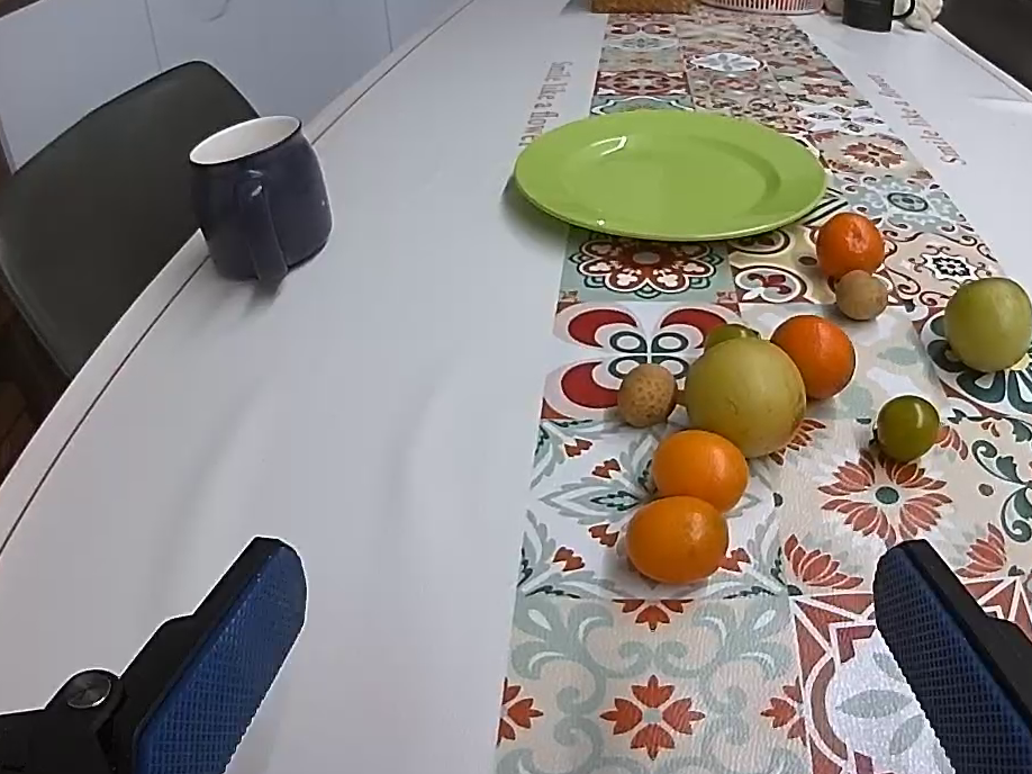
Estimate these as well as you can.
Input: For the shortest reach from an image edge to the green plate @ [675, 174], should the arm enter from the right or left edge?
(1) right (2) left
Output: 1
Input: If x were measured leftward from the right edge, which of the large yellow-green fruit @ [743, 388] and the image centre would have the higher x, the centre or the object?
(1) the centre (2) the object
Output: 1
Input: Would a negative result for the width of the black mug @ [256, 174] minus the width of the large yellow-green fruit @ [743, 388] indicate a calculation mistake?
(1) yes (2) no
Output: 1
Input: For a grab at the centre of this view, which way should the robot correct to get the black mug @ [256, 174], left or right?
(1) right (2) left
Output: 2
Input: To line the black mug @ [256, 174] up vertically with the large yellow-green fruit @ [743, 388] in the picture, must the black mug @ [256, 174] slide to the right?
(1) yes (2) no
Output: 1
